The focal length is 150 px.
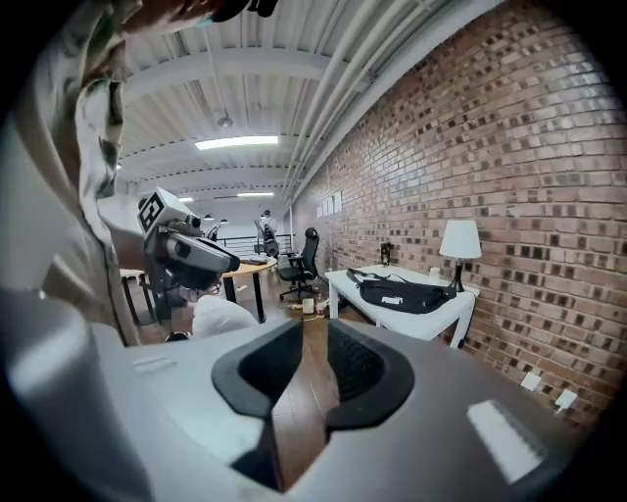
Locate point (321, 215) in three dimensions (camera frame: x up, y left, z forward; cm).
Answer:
(61.3, -10.9, 291.6)

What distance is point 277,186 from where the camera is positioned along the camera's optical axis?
185.70 inches

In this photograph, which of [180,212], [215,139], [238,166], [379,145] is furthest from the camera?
[238,166]

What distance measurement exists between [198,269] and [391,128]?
156.5 cm

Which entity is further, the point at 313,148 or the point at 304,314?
the point at 313,148

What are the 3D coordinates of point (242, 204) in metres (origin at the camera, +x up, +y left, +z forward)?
(1.390, 2.482, 4.564)

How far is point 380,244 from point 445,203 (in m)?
0.613

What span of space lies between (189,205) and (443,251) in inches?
250.03

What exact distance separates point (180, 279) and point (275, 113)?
278.4cm

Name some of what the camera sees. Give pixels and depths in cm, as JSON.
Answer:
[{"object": "bag", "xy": [404, 295], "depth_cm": 55.0}]

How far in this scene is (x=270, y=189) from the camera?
471.1 centimetres

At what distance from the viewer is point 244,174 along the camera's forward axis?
3.771 m

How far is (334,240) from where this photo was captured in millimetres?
2392

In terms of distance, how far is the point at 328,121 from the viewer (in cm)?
161.0

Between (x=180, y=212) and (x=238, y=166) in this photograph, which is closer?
(x=180, y=212)

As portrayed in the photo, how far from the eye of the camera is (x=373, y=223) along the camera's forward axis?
4.668ft

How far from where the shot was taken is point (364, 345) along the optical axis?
6.7cm

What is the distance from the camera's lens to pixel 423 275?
881 mm
